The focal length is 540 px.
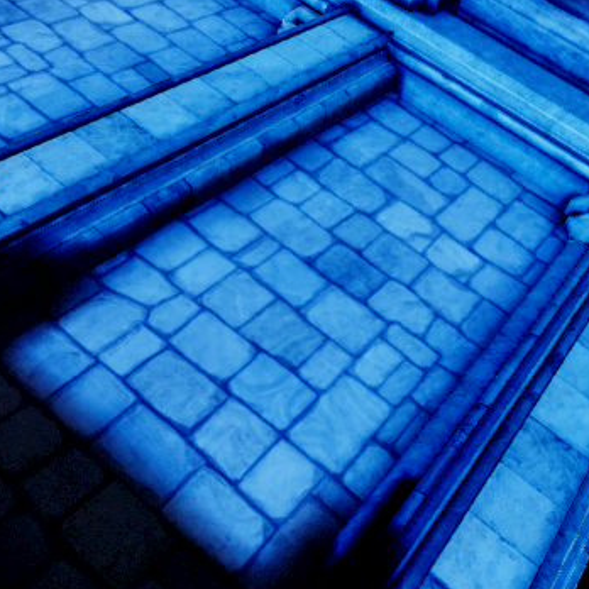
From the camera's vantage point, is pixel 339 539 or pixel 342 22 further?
pixel 342 22

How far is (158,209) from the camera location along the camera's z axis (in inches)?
138

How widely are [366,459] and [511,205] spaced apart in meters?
2.55

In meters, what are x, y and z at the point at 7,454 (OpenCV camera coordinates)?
(-1.31, 0.76, 2.63)

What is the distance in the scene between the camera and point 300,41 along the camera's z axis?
4548mm

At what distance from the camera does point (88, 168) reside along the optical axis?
335 cm

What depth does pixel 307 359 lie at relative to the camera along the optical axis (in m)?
3.15

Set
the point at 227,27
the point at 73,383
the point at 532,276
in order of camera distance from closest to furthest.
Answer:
the point at 73,383 < the point at 532,276 < the point at 227,27

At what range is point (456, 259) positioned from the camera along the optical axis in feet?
12.5

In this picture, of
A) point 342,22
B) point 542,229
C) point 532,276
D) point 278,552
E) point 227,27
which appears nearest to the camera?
point 278,552

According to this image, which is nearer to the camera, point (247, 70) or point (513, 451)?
point (513, 451)

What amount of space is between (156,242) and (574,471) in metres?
2.74

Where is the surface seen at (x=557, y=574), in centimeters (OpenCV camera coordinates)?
(114, 122, 212)

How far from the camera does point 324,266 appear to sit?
361 cm

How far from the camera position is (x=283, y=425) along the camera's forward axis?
113 inches

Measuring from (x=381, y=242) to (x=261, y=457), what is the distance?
1.78 meters

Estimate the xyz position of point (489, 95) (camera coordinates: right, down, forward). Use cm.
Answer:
(161, -160, 444)

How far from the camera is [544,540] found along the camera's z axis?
2.22m

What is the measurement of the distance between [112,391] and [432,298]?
2024 millimetres

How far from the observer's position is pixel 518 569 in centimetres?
214

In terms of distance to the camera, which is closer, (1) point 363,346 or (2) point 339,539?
(2) point 339,539

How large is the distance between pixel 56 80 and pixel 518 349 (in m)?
3.83

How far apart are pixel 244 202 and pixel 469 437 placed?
2.21 m
